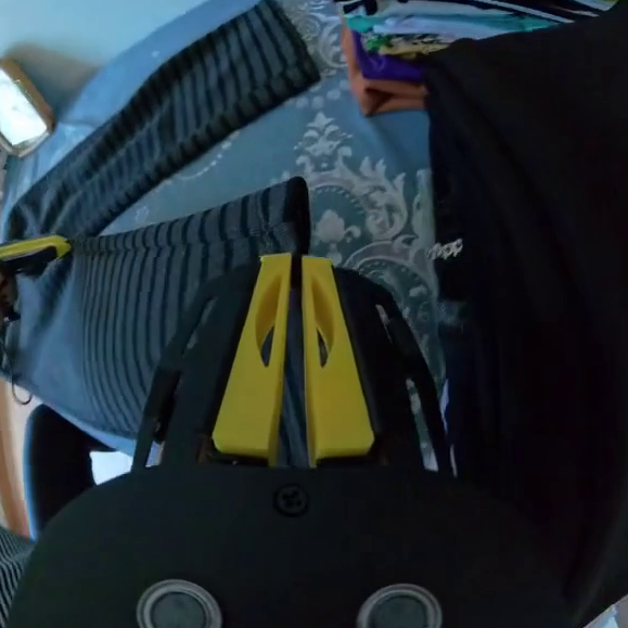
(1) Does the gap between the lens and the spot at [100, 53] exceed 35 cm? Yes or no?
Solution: Yes.
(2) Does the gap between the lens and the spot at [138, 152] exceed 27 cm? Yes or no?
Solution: Yes.
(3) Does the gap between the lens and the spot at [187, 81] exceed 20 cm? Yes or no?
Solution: Yes.
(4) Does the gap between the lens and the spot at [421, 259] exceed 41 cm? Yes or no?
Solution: No.
